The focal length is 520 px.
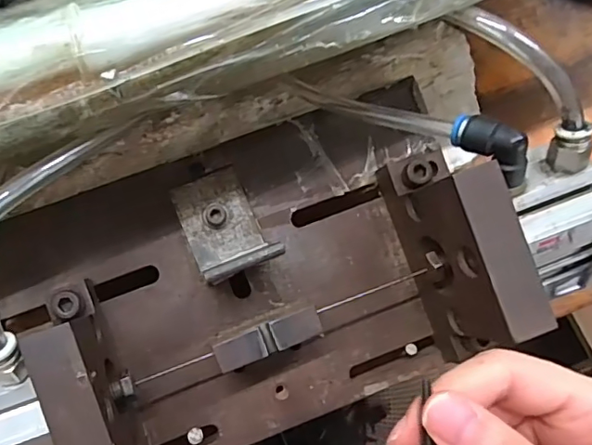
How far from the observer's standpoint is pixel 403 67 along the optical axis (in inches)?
12.14

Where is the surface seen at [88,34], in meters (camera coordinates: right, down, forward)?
(-0.068, -0.060, 0.170)

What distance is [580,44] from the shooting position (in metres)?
0.39

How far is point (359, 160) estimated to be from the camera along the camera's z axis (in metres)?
0.28

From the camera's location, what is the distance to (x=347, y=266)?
0.27 m

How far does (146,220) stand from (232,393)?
0.317 ft

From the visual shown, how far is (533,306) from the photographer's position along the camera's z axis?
215mm

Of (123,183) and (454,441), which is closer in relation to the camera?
(454,441)

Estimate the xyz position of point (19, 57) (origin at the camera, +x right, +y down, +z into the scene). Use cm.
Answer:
(-8.9, -5.2, 16.4)

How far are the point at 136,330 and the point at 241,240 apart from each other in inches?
2.70

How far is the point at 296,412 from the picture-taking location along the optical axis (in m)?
0.26

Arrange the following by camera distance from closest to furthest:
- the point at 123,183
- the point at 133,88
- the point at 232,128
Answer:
the point at 133,88 → the point at 123,183 → the point at 232,128

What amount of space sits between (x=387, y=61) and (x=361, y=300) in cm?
13.4

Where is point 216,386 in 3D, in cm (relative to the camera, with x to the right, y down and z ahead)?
(-4.1, 8.3, 25.4)

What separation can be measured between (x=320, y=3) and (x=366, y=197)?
4.32 inches

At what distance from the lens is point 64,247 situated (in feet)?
0.81

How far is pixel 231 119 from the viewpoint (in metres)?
0.29

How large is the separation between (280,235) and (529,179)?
0.11m

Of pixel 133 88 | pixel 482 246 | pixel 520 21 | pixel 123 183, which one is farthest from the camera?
pixel 520 21

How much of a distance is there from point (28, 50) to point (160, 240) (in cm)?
11.3

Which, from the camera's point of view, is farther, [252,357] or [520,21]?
[520,21]

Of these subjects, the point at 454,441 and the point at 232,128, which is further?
the point at 232,128

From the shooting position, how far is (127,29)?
0.570ft
